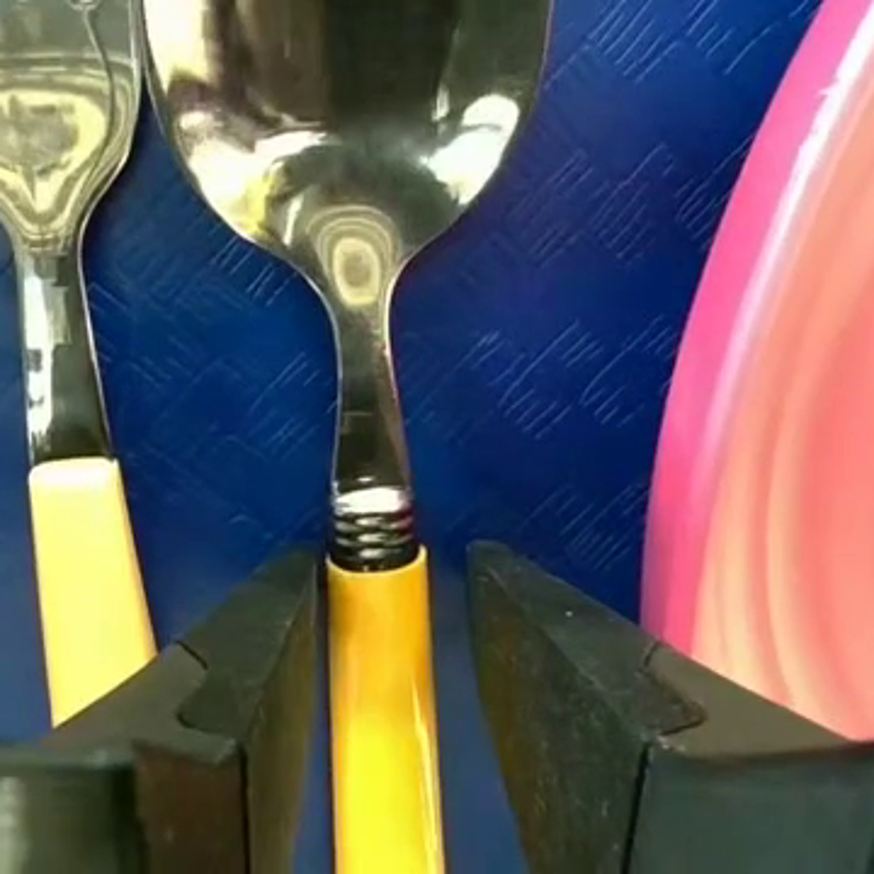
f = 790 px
> Calculate the end-effector-frame translation, excluding approach, that aligns the gripper with the spoon located at (341, 105).
Options: left: 1 cm / down: 6 cm | left: 1 cm / up: 6 cm
left: 1 cm / up: 6 cm
